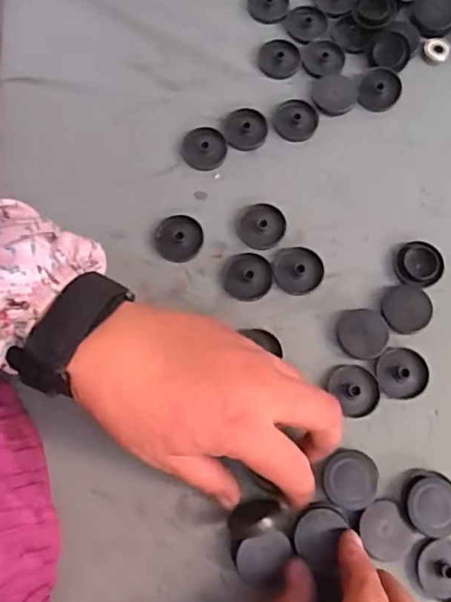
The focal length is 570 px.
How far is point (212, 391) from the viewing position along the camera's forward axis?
28.8 centimetres

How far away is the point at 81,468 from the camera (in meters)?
0.360

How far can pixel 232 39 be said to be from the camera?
438 millimetres

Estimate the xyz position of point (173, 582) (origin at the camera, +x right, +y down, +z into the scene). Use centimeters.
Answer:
(-3.0, 16.3, 34.1)

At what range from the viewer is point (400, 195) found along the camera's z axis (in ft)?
1.323

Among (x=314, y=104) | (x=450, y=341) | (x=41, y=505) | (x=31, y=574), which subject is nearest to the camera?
(x=31, y=574)

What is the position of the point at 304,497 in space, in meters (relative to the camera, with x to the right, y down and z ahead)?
(0.043, 0.106, 0.314)

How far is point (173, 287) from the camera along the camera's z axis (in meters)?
0.387

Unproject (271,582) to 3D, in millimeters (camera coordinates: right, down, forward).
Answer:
(27, 162, 335)

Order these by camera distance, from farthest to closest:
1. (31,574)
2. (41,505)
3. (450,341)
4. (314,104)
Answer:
(314,104) → (450,341) → (41,505) → (31,574)

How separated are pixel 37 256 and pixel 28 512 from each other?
0.417ft

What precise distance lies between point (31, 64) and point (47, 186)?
10.6cm

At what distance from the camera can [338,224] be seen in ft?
1.305

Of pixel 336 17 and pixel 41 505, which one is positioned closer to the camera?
pixel 41 505

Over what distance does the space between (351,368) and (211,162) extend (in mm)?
175

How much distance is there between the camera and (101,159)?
41.5 centimetres

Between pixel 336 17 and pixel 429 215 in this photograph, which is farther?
pixel 336 17

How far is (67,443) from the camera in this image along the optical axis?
14.31 inches

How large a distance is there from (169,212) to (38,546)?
22.0 centimetres

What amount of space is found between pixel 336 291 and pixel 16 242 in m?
0.206

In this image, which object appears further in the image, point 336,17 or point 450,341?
point 336,17

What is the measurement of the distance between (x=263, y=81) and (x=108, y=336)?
0.246 meters

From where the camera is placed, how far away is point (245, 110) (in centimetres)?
42.0
